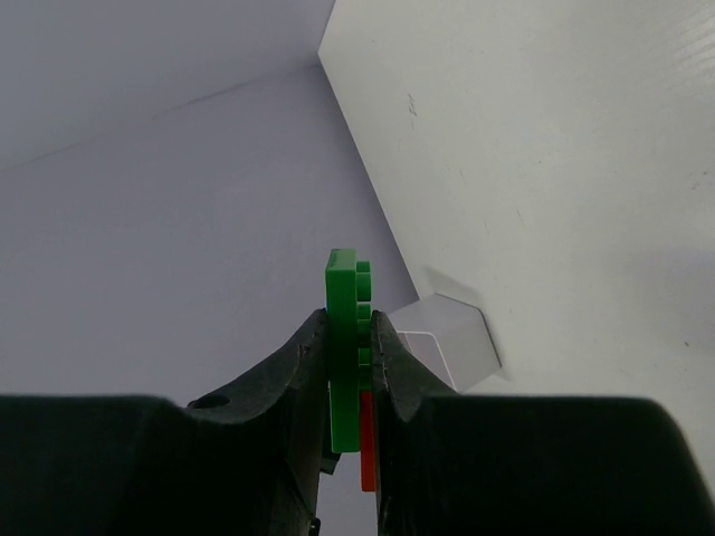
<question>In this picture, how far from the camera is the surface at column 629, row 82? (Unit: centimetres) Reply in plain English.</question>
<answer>In camera coordinates, the surface at column 629, row 82 has a depth of 24.1 cm.</answer>
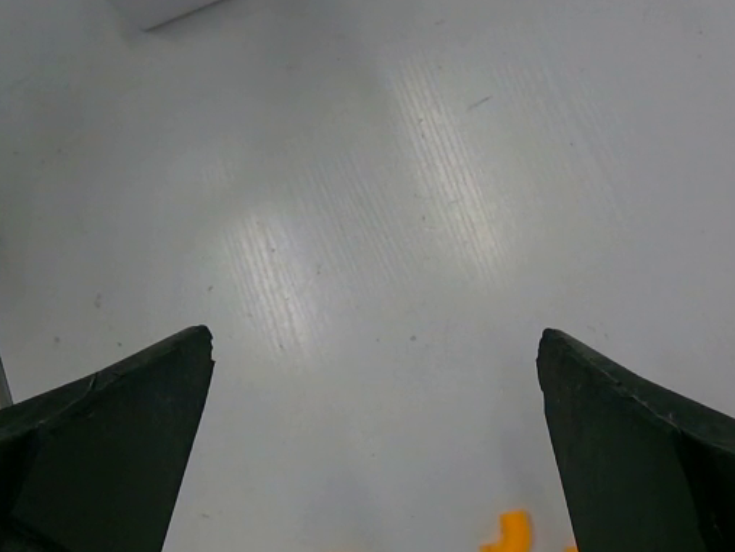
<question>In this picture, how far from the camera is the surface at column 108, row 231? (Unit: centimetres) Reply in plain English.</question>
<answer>In camera coordinates, the surface at column 108, row 231 has a depth of 41.1 cm.</answer>
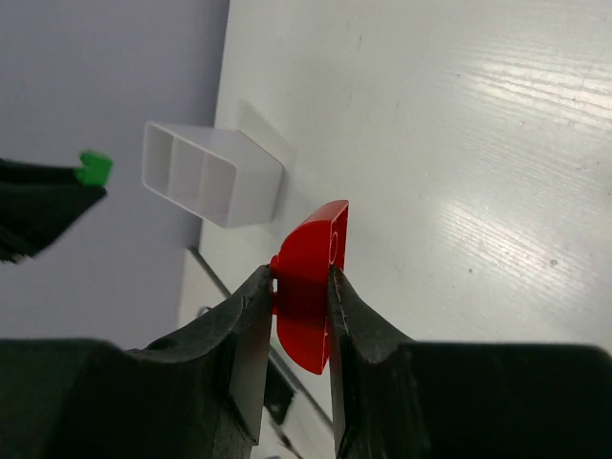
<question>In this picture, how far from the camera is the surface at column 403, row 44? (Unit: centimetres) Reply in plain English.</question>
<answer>In camera coordinates, the surface at column 403, row 44 has a depth of 33.9 cm.</answer>
